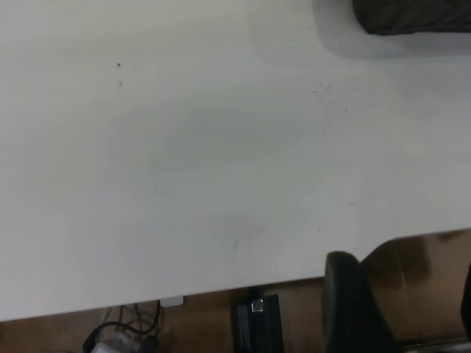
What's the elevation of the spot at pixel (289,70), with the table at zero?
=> 0.000 m.
